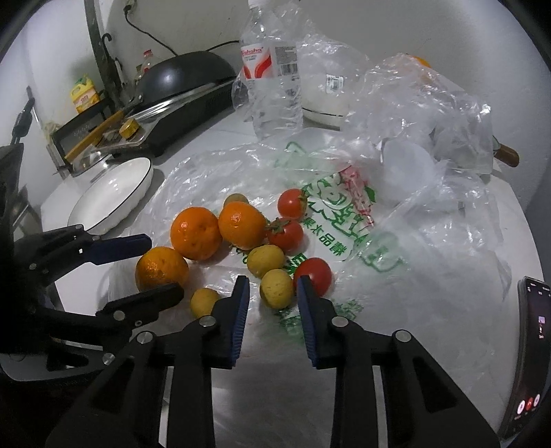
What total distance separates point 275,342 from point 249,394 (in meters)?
0.040

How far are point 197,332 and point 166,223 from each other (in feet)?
0.496

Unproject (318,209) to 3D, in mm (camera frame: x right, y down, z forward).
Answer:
(45, -16, 201)

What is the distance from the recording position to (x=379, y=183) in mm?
156

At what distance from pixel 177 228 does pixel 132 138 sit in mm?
271

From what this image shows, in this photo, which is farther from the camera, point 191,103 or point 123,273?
point 191,103

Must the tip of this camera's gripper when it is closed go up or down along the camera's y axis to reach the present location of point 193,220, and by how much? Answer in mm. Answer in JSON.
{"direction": "up", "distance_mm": 40}

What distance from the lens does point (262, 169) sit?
21.7 centimetres

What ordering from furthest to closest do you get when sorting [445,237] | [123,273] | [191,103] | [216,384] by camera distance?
[191,103], [123,273], [445,237], [216,384]

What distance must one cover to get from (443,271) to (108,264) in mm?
332

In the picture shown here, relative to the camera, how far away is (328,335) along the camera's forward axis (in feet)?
0.241

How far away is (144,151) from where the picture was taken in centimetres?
34.8

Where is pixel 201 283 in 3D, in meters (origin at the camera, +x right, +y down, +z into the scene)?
(-0.057, 0.047, 0.161)

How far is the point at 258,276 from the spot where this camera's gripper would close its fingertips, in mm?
24

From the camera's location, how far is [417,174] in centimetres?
14.1

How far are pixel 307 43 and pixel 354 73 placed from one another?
9.0cm

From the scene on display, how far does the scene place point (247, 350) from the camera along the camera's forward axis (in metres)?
0.122

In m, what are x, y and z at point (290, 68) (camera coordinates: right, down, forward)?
(0.022, -0.186, 0.201)

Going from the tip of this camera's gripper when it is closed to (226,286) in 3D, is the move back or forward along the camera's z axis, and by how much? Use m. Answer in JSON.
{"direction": "forward", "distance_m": 0.028}

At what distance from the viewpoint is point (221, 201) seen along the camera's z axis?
21.7 centimetres

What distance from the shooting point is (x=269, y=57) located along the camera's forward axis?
0.183 m

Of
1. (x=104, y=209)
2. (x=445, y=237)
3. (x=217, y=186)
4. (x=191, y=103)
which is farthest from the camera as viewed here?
(x=191, y=103)

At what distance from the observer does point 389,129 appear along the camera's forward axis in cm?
14.8

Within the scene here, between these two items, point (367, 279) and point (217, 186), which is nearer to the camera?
point (367, 279)

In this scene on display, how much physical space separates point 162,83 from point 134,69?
2.152ft

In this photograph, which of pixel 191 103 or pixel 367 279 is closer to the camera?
pixel 367 279

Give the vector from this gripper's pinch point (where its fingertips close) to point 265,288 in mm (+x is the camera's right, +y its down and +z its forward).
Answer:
(-5, 4, 0)
